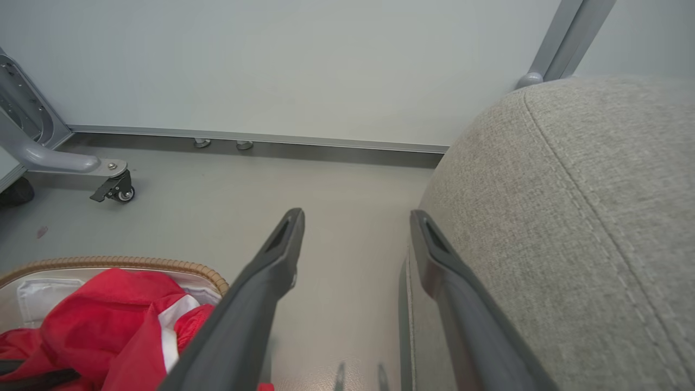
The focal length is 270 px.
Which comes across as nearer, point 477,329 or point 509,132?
point 477,329

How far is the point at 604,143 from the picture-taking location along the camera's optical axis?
13.3 cm

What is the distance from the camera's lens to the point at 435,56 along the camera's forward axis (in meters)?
0.413

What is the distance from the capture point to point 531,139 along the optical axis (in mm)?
160

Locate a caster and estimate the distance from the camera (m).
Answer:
(117, 190), 0.495 m

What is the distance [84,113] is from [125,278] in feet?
1.683

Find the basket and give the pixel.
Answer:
[108,264]

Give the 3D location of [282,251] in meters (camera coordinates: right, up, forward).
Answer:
(-0.021, -0.018, 0.085)

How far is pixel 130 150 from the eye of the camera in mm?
635

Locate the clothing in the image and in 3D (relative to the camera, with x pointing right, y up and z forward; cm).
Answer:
(97, 315), at (-23.4, -11.2, 23.7)

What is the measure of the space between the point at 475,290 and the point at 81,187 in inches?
30.58

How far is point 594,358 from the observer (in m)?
0.091

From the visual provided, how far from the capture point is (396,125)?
511mm

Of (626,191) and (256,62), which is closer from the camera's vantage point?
(626,191)

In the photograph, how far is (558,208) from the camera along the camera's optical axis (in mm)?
127

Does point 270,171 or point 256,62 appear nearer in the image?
point 256,62

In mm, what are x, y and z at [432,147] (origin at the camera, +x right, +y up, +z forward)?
(173, 97, 541)

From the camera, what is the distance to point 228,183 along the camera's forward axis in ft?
1.846

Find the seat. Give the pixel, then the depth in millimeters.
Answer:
[570, 217], 121 millimeters

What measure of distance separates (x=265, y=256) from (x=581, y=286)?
0.405 ft

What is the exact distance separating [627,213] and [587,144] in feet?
0.152
